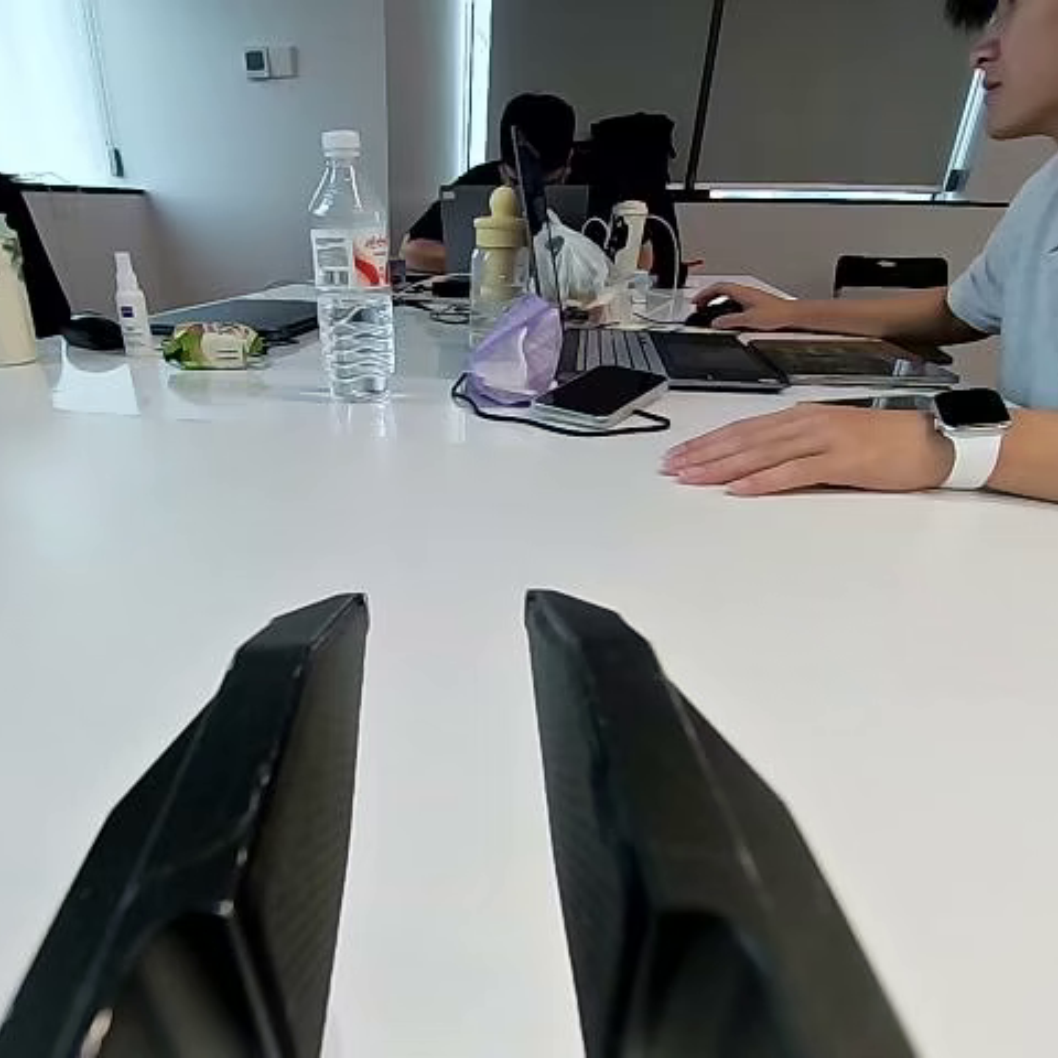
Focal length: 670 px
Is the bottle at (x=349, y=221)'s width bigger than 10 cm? no
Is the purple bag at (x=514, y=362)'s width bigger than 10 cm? no
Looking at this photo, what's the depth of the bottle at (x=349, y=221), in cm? 54.8 cm
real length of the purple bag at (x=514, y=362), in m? 0.102 m
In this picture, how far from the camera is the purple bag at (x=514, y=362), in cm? 59.5 cm
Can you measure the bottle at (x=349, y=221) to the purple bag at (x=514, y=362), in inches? 7.0 in
